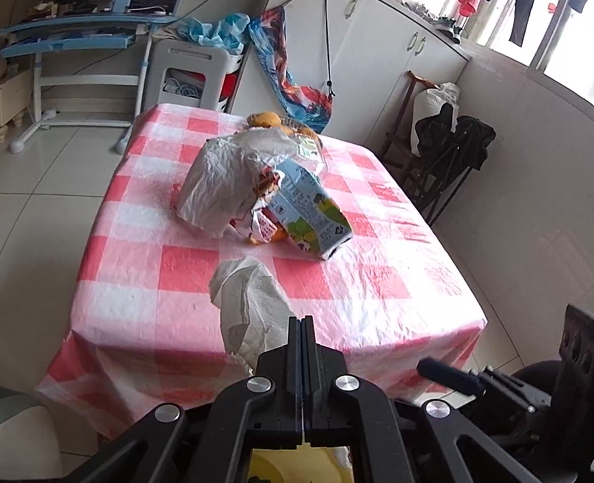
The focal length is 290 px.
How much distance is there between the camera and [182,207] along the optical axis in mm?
279

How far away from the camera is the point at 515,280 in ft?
3.662

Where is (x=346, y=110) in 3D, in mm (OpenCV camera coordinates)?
(260, -690, 1415)

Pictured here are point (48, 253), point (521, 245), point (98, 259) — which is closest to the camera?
point (98, 259)

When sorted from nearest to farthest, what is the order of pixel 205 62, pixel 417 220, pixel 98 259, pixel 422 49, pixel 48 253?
pixel 98 259 < pixel 417 220 < pixel 48 253 < pixel 205 62 < pixel 422 49

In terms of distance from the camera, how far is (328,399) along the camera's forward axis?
0.077 metres

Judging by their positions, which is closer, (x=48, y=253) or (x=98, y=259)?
(x=98, y=259)

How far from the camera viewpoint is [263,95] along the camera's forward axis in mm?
1243

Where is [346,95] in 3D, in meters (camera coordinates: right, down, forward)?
(0.251, -0.746, 1.355)

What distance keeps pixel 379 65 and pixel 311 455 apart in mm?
1575

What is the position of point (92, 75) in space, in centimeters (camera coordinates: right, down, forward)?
(-91.7, -76.1, 92.0)

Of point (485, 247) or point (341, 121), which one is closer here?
point (485, 247)

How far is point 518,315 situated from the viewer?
42.37 inches

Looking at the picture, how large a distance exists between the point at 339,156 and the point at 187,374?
0.495 metres

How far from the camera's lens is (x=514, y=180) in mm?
1129

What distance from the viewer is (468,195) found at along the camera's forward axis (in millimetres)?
1368

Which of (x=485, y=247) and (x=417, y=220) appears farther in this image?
(x=485, y=247)

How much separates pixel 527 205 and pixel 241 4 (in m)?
1.680

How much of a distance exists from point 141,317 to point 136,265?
5.4cm

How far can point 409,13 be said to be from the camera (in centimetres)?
105.6

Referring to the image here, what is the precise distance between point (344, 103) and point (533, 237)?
115.3 cm

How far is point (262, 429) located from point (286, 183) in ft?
0.906

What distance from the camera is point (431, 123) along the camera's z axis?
3.835 ft
